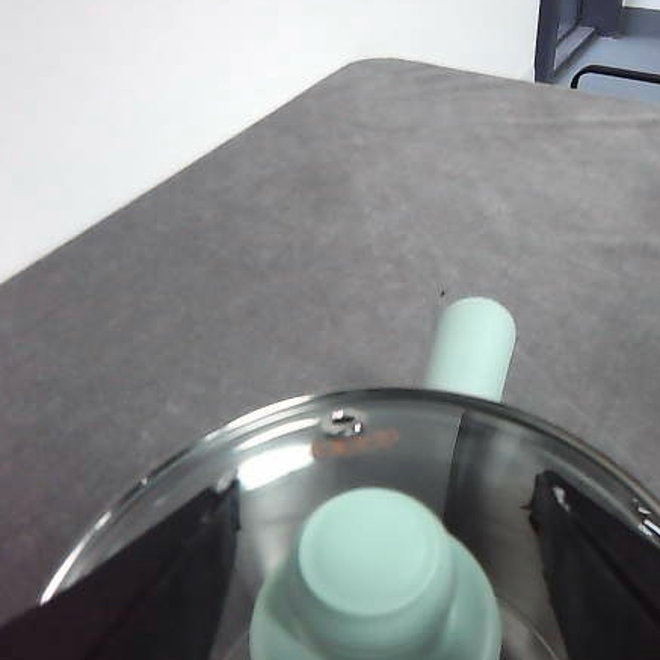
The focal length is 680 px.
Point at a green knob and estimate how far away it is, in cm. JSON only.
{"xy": [375, 573], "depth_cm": 12.3}
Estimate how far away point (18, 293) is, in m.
0.491
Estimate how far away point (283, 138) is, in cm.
66.4
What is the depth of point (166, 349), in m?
0.442
